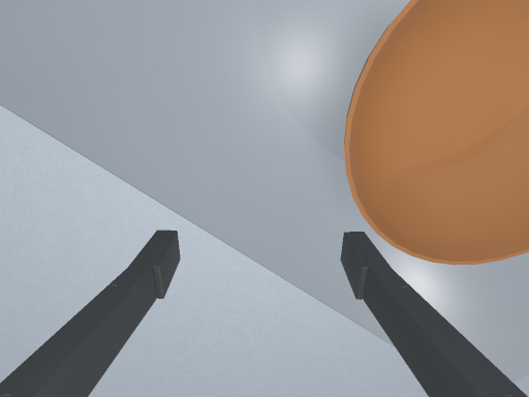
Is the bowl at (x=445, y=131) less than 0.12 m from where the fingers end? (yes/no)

no

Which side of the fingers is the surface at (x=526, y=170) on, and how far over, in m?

right: 0.201 m

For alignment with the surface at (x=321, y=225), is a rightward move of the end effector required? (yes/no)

yes

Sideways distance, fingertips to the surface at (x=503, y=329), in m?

right: 0.255 m

